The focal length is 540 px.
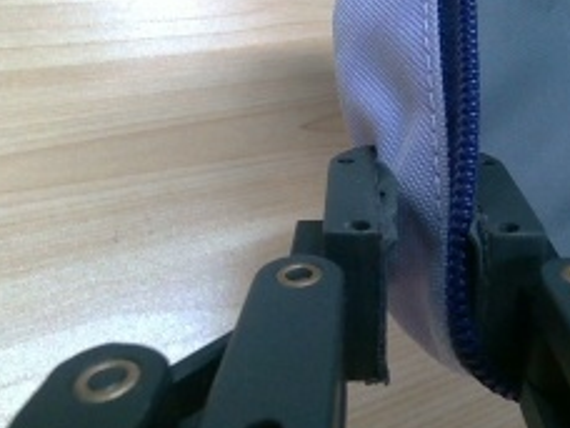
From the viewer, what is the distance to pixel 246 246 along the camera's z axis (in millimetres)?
198

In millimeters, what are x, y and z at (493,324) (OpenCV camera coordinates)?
(32, 17, 80)

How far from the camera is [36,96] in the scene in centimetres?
21.2

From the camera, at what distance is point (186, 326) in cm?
18.1

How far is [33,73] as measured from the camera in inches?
8.51

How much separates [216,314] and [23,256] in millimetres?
61

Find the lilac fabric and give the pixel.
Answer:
[398, 88]

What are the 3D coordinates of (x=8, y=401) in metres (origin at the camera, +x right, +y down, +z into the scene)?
(-0.074, 0.051, 0.163)

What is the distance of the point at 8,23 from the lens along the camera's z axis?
0.739 ft

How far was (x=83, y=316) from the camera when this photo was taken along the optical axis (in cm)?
17.7

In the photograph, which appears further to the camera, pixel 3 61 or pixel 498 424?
pixel 3 61

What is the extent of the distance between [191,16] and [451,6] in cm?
18.4

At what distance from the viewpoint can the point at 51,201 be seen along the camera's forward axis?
0.193 metres

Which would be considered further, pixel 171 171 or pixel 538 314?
pixel 171 171

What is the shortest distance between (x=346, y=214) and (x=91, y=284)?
0.121 m

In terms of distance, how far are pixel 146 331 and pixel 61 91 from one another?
0.098m

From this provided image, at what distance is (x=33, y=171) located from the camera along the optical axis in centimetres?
19.7

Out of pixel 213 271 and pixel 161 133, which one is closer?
pixel 213 271
